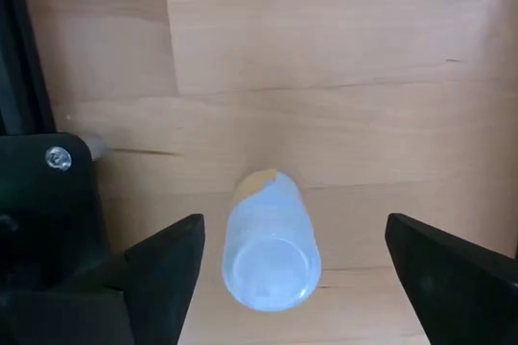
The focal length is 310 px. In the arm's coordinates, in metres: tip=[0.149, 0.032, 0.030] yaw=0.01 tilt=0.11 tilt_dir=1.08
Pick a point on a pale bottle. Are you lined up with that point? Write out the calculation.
Pale bottle: pixel (270, 242)
Where the gripper would land: (293, 229)
Error right in the picture ~ -0.009 m
Error up in the picture ~ 0.003 m
Picture right, in the arm's axes = (cos(yaw), sin(yaw)) = (cos(0.01), sin(0.01)) = (1.000, 0.010)
Picture up, in the arm's axes = (-sin(yaw), cos(yaw)) = (-0.010, 1.000)
Move = error right * picture right + error up * picture up = -0.009 * (1.000, 0.010) + 0.003 * (-0.010, 1.000) = (-0.009, 0.003) m
Target = tip + move = (0.149, 0.032) + (-0.009, 0.003) = (0.140, 0.035) m
Distance to move = sqrt((-0.009)**2 + 0.003**2) = 0.009 m
Lined up (within 0.02 m)? 0.009 < 0.02, so yes
